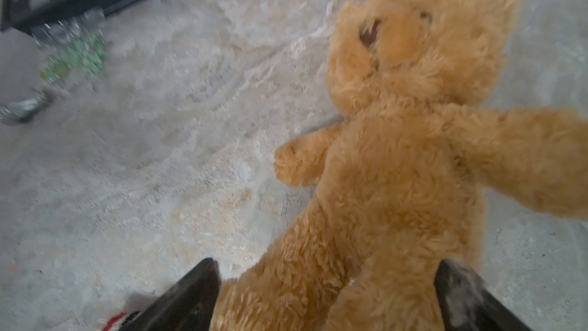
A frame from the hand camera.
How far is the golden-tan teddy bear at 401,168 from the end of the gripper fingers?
6.6cm from the fingertips.
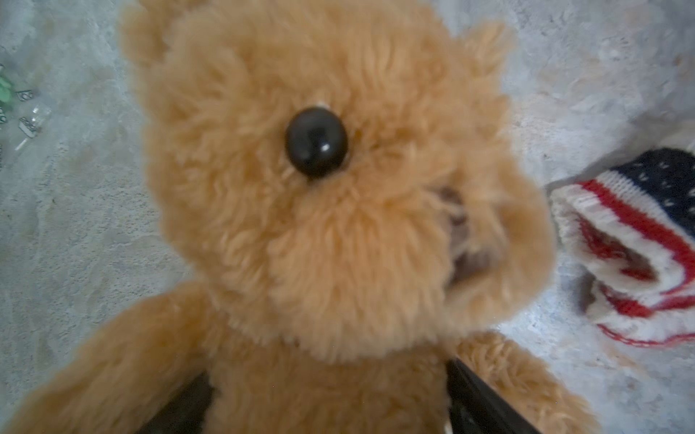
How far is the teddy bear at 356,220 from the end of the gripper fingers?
6.4cm from the fingertips.
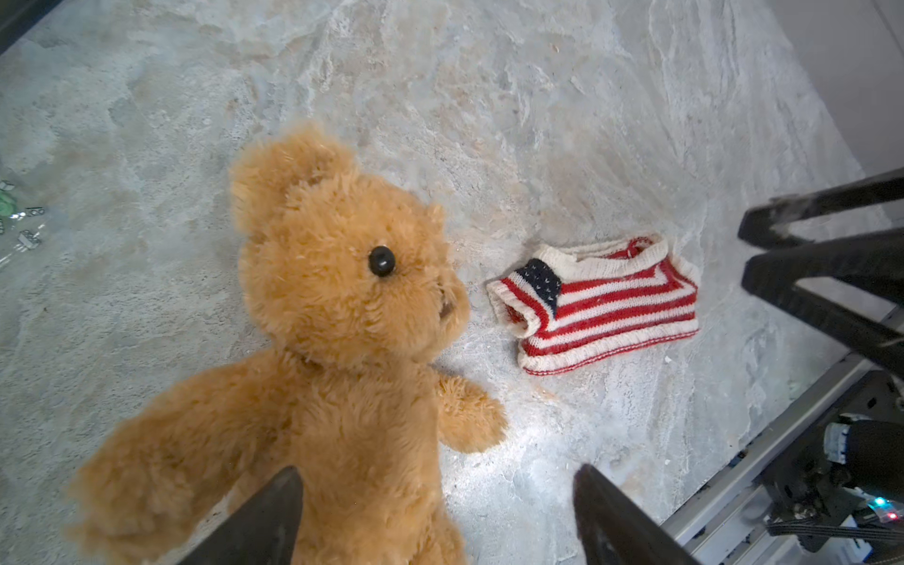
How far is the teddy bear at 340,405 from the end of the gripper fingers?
6.8cm from the fingertips.
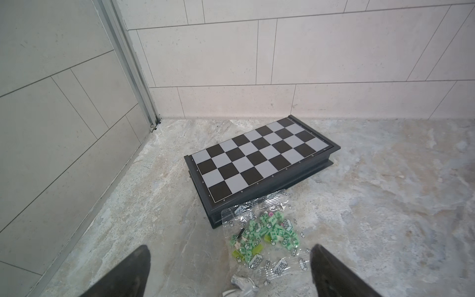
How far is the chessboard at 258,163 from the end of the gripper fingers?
19.4cm from the fingertips.
